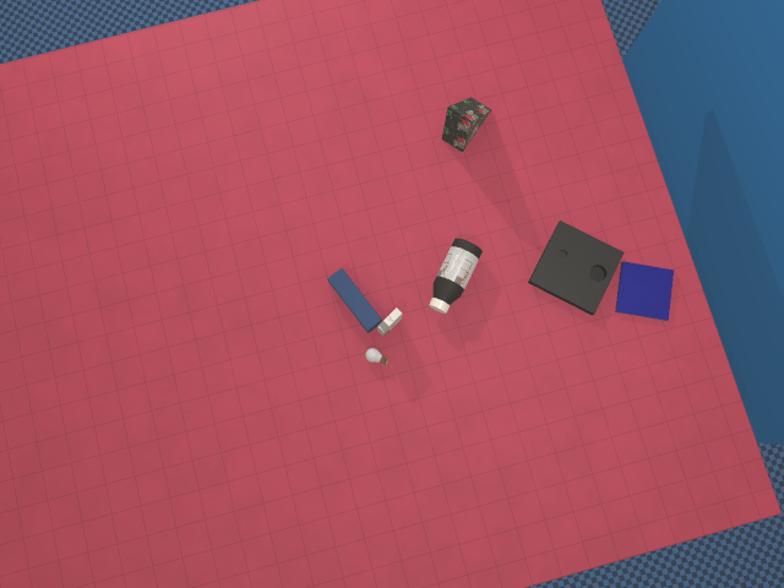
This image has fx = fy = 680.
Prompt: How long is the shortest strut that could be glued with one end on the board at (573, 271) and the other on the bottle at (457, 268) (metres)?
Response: 0.087

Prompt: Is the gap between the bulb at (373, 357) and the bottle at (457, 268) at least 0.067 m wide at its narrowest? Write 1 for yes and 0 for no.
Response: 1

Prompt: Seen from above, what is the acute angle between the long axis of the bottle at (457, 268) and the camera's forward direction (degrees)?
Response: 26

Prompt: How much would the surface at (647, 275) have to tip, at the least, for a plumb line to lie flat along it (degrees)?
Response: 90

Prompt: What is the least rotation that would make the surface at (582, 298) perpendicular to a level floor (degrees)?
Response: 89

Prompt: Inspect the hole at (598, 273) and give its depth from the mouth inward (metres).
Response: 0.014

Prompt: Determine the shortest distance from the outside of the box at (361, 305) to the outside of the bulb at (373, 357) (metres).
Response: 0.025

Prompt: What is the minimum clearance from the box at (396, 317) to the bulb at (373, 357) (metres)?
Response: 0.023

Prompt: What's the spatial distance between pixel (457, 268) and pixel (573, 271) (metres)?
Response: 0.190

